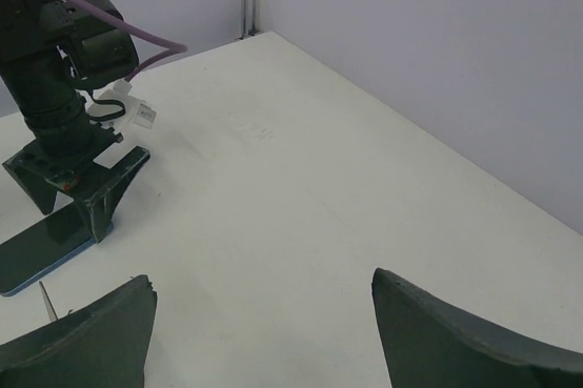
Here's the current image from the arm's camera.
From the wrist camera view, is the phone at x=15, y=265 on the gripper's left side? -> Yes
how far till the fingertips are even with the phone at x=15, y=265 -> 18.8 cm
